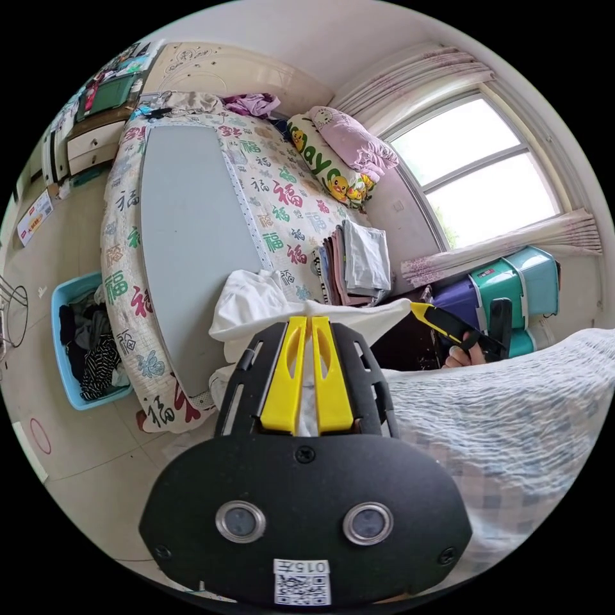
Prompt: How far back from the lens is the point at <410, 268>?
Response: 1455 mm

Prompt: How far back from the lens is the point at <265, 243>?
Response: 765 mm

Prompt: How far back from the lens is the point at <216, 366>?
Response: 509 mm

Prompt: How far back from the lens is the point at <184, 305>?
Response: 487 mm

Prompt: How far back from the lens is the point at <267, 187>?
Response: 856 mm

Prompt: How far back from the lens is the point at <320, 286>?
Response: 936 mm

